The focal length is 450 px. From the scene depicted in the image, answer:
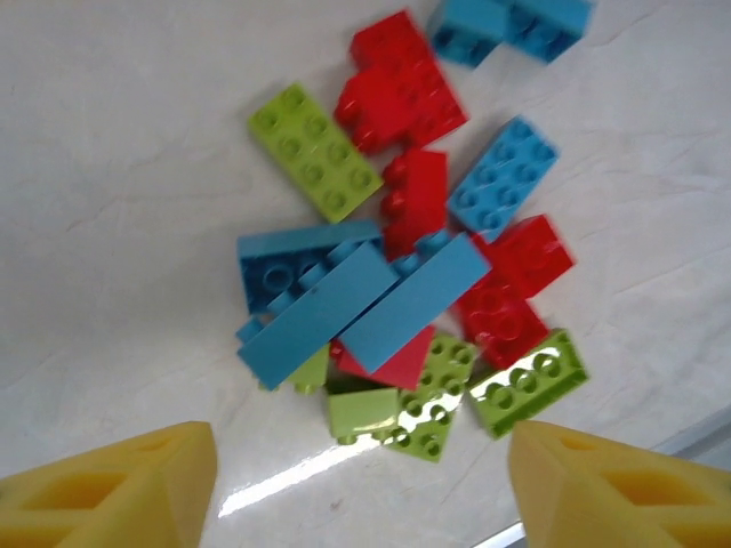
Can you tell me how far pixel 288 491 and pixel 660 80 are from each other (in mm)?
318

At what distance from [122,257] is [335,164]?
4.31 inches

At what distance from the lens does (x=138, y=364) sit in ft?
0.691

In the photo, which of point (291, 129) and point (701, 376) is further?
point (701, 376)

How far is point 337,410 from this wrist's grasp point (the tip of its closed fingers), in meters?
0.107

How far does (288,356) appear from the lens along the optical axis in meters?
0.162

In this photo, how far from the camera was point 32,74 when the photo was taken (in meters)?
0.205

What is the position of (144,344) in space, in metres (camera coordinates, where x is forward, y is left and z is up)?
(0.211, 0.102, -0.033)

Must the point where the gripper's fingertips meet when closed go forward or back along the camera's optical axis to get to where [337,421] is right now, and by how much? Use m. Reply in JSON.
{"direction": "forward", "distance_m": 0.104}

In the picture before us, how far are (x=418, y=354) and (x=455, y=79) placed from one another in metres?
0.151

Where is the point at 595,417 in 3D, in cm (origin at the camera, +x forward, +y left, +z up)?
(25.6, -13.6, -8.2)

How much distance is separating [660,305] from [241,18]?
0.284 metres

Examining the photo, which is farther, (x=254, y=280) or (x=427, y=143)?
(x=427, y=143)

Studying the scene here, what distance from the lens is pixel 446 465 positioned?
9.39 inches

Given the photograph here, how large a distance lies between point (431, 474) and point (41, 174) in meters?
0.242

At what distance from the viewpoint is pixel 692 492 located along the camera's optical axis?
0.208 ft

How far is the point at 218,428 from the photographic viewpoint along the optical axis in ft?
0.712

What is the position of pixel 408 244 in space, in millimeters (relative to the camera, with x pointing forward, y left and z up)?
(205, -23, 14)

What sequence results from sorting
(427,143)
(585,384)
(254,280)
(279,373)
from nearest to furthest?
(279,373), (254,280), (427,143), (585,384)

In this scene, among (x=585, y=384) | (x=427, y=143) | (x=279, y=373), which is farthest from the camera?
(x=585, y=384)

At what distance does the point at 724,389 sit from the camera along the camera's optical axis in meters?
0.274

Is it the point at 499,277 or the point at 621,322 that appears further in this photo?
the point at 621,322

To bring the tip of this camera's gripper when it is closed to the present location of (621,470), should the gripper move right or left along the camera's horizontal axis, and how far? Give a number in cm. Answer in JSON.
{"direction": "right", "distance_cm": 4.0}

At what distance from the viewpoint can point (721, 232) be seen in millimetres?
276

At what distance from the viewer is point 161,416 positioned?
0.696 feet

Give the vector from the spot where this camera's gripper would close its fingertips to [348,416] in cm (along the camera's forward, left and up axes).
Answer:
(10.5, 0.5, -2.7)

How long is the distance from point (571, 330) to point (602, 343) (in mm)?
22
